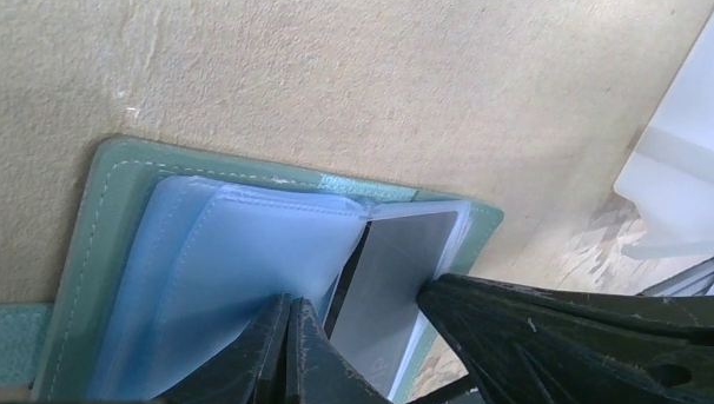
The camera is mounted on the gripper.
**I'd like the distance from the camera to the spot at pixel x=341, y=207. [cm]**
14.4

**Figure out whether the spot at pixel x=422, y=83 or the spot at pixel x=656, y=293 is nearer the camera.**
spot at pixel x=422, y=83

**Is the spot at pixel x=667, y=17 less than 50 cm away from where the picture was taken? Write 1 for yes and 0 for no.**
1

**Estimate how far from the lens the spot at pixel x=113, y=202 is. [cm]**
10.0

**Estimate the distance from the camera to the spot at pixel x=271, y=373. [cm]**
9.2

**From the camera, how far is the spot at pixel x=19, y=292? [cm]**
9.7

